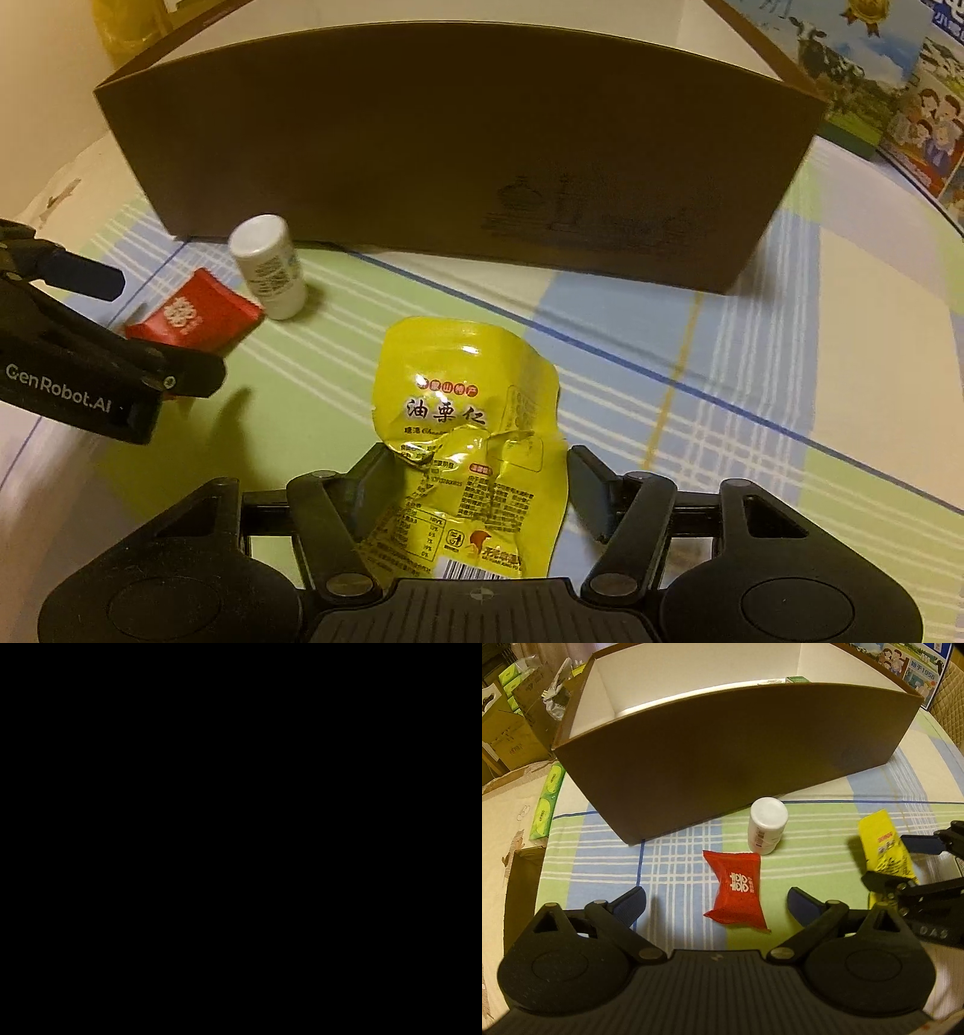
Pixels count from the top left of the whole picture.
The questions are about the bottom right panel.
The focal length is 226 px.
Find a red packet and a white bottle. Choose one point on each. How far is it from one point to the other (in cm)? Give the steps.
Red packet: at (738, 887), depth ≈ 15.0 cm
White bottle: at (766, 824), depth ≈ 15.0 cm
Gap across the image ≈ 4.7 cm
Depth gap = 15.0 − 15.0 = 0.0 cm
Total distance = √(gap across the image² + depth gap²) = √(4.7² + 0.0²) = 4.7 cm
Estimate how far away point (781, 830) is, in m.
0.154
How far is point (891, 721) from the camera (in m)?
0.156
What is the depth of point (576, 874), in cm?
18.5
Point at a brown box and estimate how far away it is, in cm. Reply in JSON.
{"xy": [723, 742], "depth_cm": 13.1}
